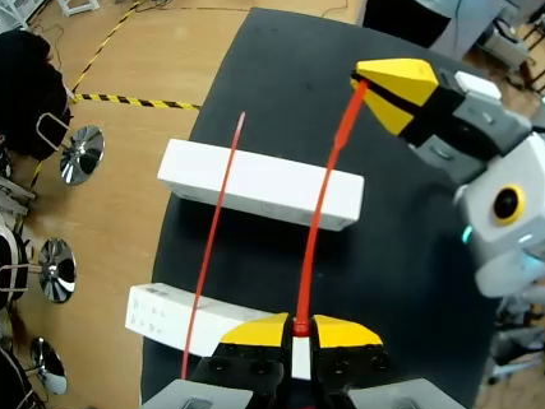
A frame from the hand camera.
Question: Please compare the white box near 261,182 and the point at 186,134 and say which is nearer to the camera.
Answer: the white box near 261,182

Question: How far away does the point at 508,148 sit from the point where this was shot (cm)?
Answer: 13.7 centimetres

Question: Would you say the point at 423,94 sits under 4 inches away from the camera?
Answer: no

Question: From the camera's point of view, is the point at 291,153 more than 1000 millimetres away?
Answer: no

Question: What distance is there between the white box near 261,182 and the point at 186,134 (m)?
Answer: 1.132 metres

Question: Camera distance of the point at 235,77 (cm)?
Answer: 51.8 centimetres

